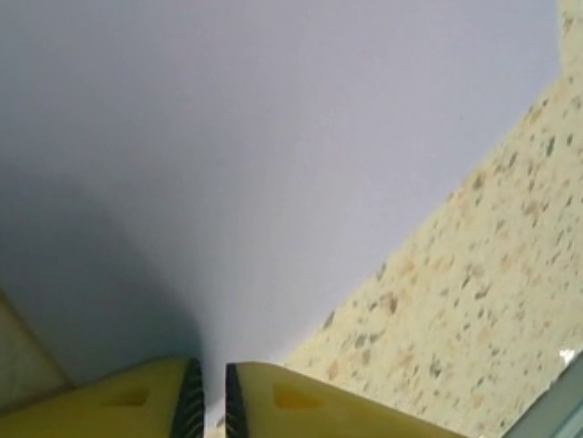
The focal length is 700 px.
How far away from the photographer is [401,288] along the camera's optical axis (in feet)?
0.407

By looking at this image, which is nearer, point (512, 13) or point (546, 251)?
point (512, 13)

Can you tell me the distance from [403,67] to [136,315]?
51 mm

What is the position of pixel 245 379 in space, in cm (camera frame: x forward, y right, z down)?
(8.4, -0.6, 1.9)

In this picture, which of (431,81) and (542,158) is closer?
(431,81)

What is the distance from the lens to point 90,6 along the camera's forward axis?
0.063 m

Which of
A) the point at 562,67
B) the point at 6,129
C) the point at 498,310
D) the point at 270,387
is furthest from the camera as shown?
the point at 498,310

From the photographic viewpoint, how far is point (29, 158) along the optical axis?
0.213ft

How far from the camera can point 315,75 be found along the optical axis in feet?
0.289

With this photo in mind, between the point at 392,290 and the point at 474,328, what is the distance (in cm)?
3.6

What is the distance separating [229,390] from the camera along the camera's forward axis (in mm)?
86

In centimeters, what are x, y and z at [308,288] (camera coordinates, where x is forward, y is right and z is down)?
(10.5, 0.2, 1.0)

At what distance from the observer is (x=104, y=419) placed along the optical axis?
0.073 meters

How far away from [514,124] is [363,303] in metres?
0.043

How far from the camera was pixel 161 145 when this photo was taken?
7.6cm

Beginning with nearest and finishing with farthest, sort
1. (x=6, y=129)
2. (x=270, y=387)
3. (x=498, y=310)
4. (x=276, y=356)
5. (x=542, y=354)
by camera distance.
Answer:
(x=6, y=129) → (x=270, y=387) → (x=276, y=356) → (x=498, y=310) → (x=542, y=354)

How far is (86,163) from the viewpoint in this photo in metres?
0.070

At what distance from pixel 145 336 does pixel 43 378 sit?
1.3 cm

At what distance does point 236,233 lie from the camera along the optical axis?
0.295 ft

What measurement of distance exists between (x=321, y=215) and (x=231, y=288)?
0.056ft

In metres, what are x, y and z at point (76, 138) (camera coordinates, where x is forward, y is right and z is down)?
(0.068, -0.022, -0.008)
